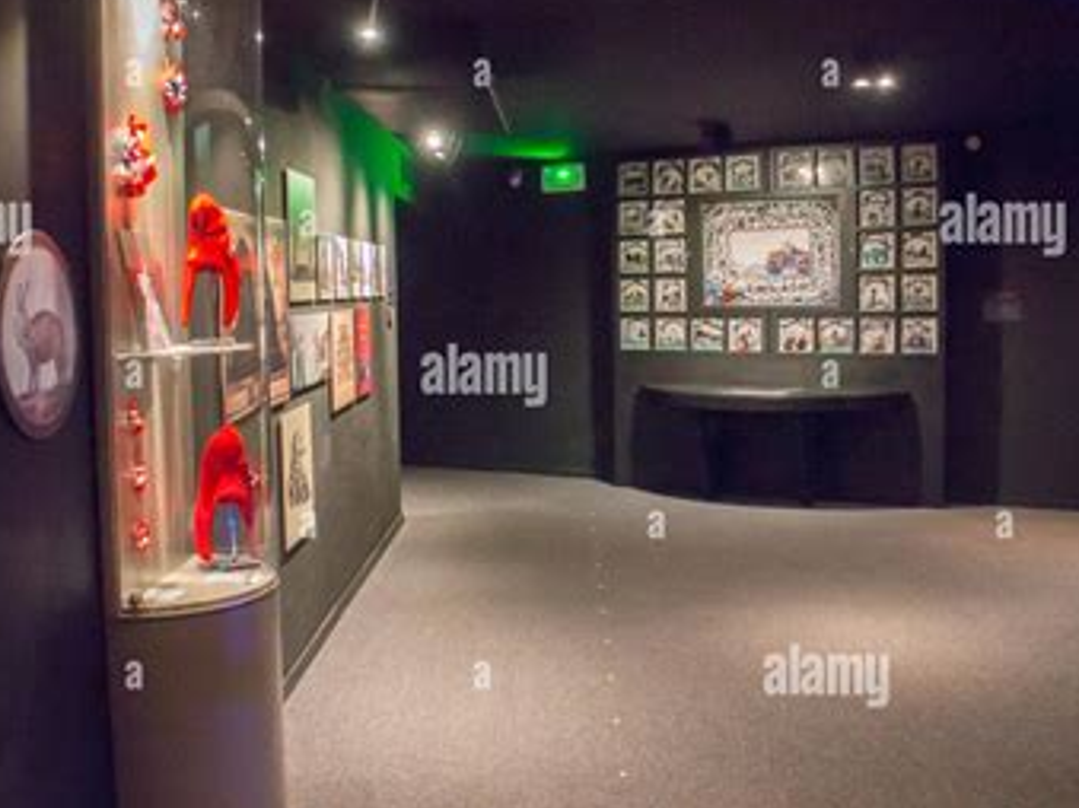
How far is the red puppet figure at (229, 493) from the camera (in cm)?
331.7
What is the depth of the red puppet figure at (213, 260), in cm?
334.5
